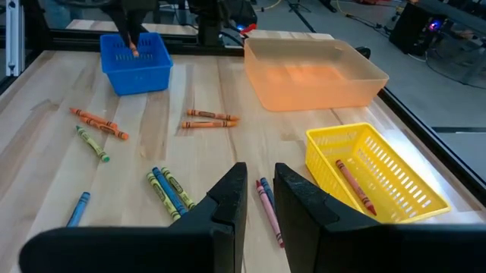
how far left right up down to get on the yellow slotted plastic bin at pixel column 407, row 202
Right: 20.3 centimeters, down: 13.5 centimeters
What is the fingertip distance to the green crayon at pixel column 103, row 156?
29.9 centimeters
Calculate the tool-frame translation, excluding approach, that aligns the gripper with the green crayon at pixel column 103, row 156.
Left: 19.7 centimeters, down: 8.8 centimeters
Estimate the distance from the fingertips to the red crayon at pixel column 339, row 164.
29.6 centimeters
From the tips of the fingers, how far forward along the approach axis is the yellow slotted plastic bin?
16.9 centimeters
